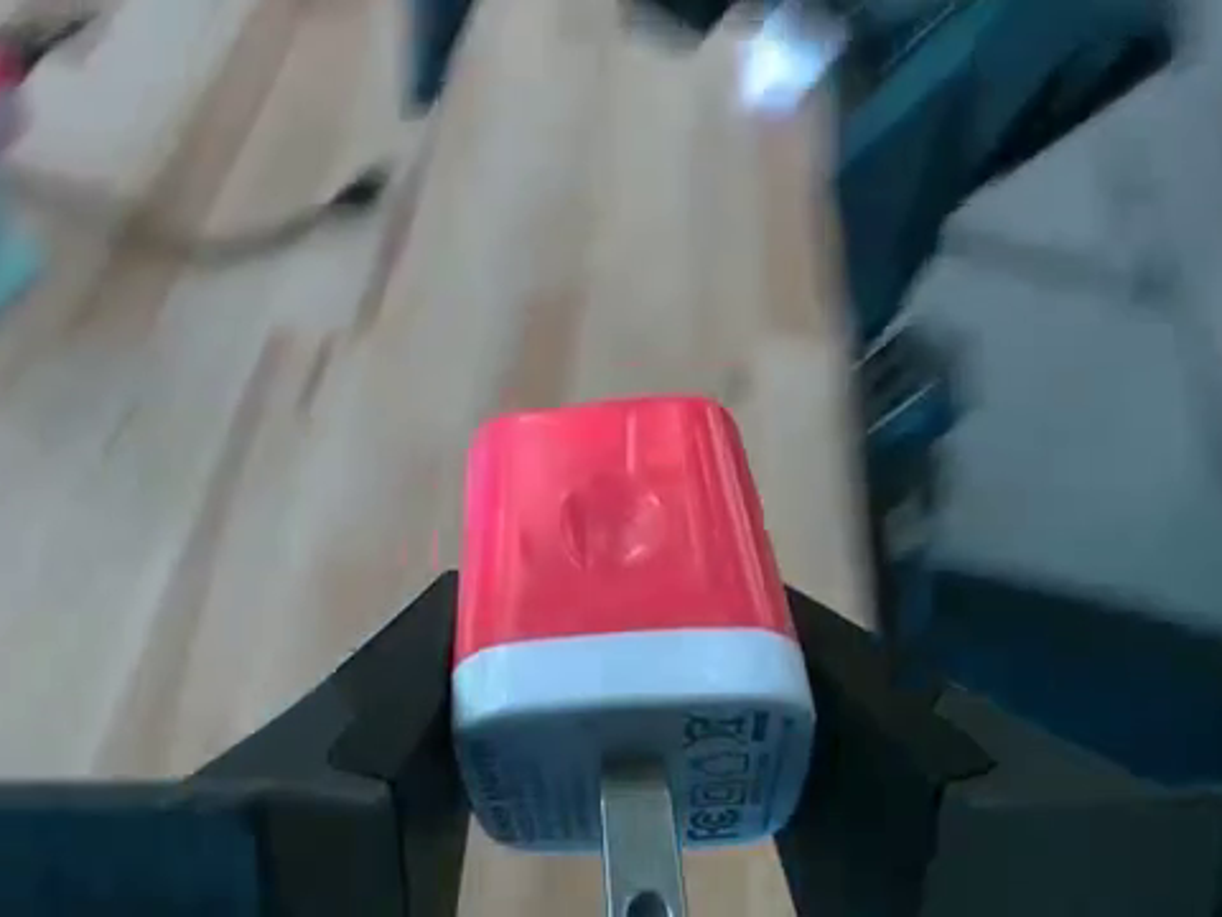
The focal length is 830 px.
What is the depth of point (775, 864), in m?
0.295
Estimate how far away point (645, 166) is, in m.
0.484
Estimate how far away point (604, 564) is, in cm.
7.7
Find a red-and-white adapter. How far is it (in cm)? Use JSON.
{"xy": [630, 676], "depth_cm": 7.0}
